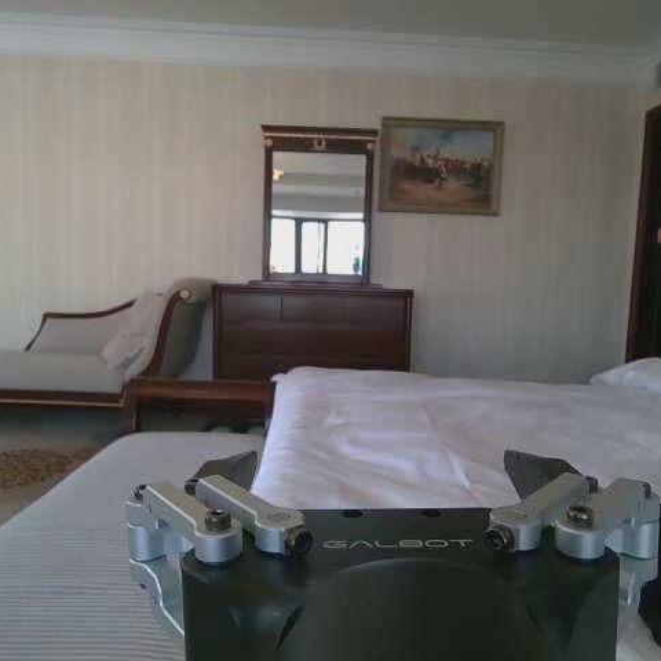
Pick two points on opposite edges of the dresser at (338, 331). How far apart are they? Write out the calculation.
True span ≈ 111.1 cm
Edge pixels: (214, 331), (409, 331)
Span in the image = 409 − 214 = 195 px
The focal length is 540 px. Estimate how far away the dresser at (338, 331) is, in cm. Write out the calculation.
Depth = focal length × true span / span in the image = 540 × 111.1 / 195 = 307.7 cm
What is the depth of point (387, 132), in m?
3.452
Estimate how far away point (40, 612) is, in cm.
71.5
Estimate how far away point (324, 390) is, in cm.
138.9
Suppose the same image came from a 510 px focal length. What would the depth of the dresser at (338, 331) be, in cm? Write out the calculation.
Depth = focal length × true span / span in the image = 510 × 111.1 / 195 = 290.6 cm
